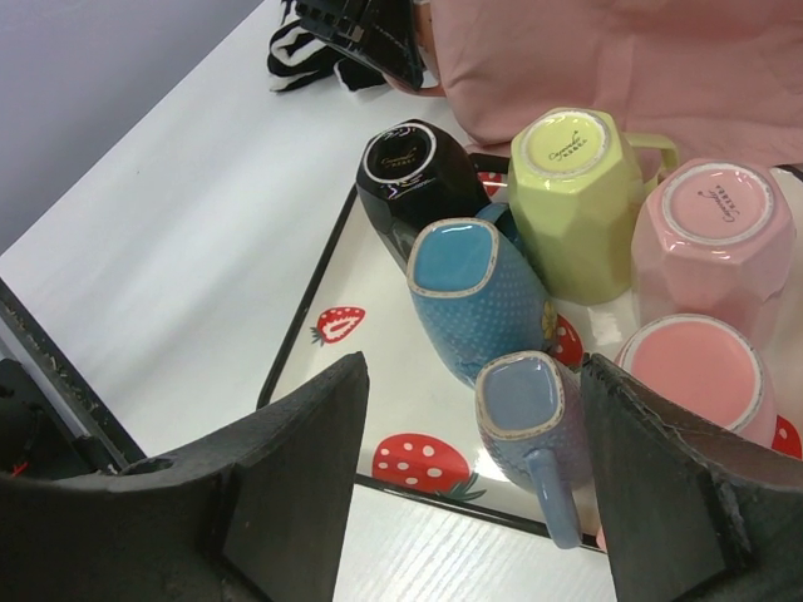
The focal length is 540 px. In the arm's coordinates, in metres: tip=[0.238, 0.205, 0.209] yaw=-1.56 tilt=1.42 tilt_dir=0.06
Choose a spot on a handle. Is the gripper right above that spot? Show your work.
Handle: at (552, 488)
Spot straight below the gripper: (551, 469)
Offset right in the picture: about -0.001 m
Offset up in the picture: about -0.007 m
Picture right, in the arm's axes = (cos(yaw), sin(yaw)) = (cos(-1.56), sin(-1.56)) = (0.011, -1.000)
Picture up, in the arm's axes = (-sin(yaw), cos(yaw)) = (1.000, 0.011)
Move = offset right * picture right + offset up * picture up = -0.001 * (0.011, -1.000) + (-0.007) * (1.000, 0.011) = (-0.007, 0.001) m
New position = tip + move = (0.238, 0.205) + (-0.007, 0.001) = (0.231, 0.206) m
Length of the move = sqrt((-0.007)^2 + 0.001^2) = 0.007 m
Lined up (within 0.02 m)? 0.007 < 0.02, so yes
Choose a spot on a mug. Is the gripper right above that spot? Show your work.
Mug: at (530, 410)
Spot straight below the gripper: (551, 469)
Offset right in the picture: about -0.005 m
Offset up in the picture: about 0.023 m
Picture right, in the arm's axes = (cos(yaw), sin(yaw)) = (cos(-1.56), sin(-1.56)) = (0.011, -1.000)
Picture up, in the arm's axes = (-sin(yaw), cos(yaw)) = (1.000, 0.011)
Move = offset right * picture right + offset up * picture up = -0.005 * (0.011, -1.000) + 0.023 * (1.000, 0.011) = (0.023, 0.005) m
New position = tip + move = (0.238, 0.205) + (0.023, 0.005) = (0.261, 0.210) m
Length of the move = sqrt(0.023^2 + 0.005^2) = 0.024 m
Lined up (within 0.02 m)? 0.024 >= 0.02, so no
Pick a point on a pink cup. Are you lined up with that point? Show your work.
Pink cup: at (714, 226)
Spot straight below the gripper: (551, 469)
Offset right in the picture: about 0.088 m
Offset up in the picture: about 0.093 m
Picture right, in the arm's axes = (cos(yaw), sin(yaw)) = (cos(-1.56), sin(-1.56)) = (0.011, -1.000)
Picture up, in the arm's axes = (-sin(yaw), cos(yaw)) = (1.000, 0.011)
Move = offset right * picture right + offset up * picture up = 0.088 * (0.011, -1.000) + 0.093 * (1.000, 0.011) = (0.094, -0.087) m
New position = tip + move = (0.238, 0.205) + (0.094, -0.087) = (0.332, 0.118) m
Length of the move = sqrt(0.094^2 + (-0.087)^2) = 0.128 m
Lined up (within 0.02 m)? 0.128 >= 0.02, so no
